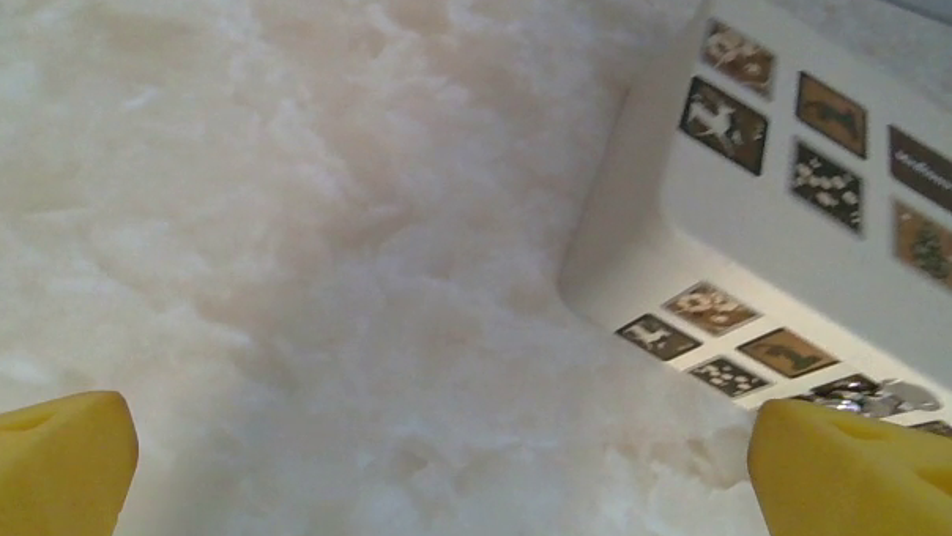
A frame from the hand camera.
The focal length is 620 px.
### How far are the gripper fingertips from the cream padlock? Reply in plain English.
About 19.3 centimetres from the cream padlock.

